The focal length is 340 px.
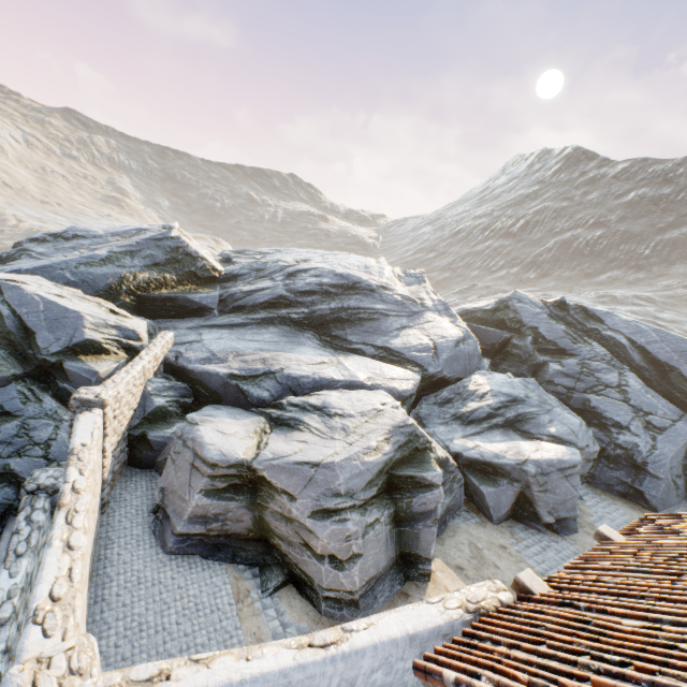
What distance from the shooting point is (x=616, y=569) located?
5594mm

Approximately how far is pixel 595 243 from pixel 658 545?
289ft

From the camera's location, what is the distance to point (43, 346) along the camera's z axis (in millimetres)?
9797

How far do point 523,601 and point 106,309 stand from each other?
47.7ft

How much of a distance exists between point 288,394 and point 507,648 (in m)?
8.77

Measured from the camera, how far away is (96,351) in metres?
10.7

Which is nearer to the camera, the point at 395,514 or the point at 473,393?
the point at 395,514

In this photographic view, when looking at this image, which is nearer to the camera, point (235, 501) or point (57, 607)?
point (57, 607)

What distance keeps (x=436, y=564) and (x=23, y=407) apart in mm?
11796

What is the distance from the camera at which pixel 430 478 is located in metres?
8.73

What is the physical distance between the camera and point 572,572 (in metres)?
5.93

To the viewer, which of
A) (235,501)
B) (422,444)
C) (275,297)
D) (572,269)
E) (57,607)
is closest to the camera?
(57,607)

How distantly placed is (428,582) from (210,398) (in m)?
8.66

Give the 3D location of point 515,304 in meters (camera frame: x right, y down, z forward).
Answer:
(10.67, -2.43, 21.27)

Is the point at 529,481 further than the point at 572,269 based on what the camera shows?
No

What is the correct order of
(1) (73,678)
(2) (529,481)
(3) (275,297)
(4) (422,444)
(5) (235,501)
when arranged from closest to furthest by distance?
(1) (73,678) → (5) (235,501) → (4) (422,444) → (2) (529,481) → (3) (275,297)

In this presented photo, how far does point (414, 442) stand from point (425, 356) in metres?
6.29

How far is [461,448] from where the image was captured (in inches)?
493

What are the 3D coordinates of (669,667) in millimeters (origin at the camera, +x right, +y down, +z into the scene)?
(3042, 3022, 3207)

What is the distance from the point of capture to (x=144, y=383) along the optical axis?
1097 centimetres

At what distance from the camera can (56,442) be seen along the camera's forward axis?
8.96 meters

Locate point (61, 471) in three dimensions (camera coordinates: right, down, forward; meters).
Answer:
(-6.69, 3.05, 8.16)

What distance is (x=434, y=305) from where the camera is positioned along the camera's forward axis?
1927 centimetres
